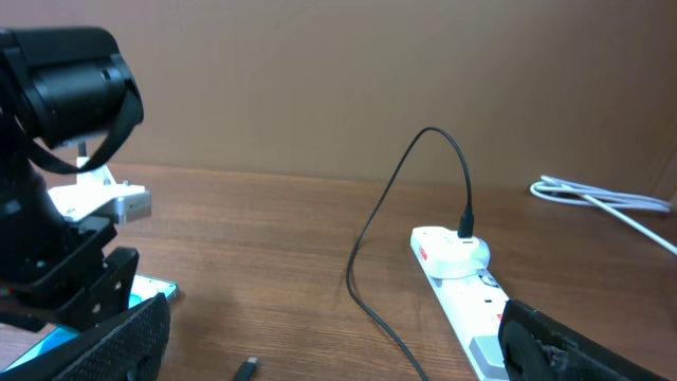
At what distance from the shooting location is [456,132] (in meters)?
0.601

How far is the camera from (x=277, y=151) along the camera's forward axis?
0.643 metres

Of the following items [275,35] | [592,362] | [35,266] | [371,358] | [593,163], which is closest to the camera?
[592,362]

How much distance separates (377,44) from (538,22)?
9.65 inches

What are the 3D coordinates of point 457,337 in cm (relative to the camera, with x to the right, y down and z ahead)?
(11.7, 14.1, 32.6)

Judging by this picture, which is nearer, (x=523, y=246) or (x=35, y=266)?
(x=35, y=266)

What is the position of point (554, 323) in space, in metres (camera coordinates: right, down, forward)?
(0.050, 0.030, 0.077)

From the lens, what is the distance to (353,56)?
55.9 cm

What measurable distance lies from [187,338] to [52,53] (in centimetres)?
24.3

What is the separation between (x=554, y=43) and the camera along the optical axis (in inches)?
20.74

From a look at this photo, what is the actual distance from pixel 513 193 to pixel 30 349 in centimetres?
68.4

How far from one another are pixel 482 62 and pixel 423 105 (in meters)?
0.111

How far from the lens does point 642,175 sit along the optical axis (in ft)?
1.985

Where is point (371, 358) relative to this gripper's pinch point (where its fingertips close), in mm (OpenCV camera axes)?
(32, 113, 205)

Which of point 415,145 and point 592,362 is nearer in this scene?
point 592,362

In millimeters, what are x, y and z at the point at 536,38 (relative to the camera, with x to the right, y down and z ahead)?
(312, -233, 526)

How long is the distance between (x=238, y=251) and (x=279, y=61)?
324 mm

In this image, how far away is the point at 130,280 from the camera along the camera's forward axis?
0.840 feet

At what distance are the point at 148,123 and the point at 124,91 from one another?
1.555ft

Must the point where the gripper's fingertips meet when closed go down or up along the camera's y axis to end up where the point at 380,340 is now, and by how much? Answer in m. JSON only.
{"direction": "down", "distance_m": 0.105}

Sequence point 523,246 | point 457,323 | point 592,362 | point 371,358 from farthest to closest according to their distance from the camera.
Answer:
1. point 523,246
2. point 457,323
3. point 371,358
4. point 592,362

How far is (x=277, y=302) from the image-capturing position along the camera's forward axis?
35.5 cm

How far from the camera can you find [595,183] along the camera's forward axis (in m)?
0.620

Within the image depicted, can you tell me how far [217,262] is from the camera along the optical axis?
0.408m

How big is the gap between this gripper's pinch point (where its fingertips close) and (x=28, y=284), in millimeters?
194

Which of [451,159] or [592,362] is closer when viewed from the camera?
[592,362]

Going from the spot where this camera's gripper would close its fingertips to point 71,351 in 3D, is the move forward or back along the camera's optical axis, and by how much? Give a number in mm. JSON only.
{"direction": "back", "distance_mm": 32}
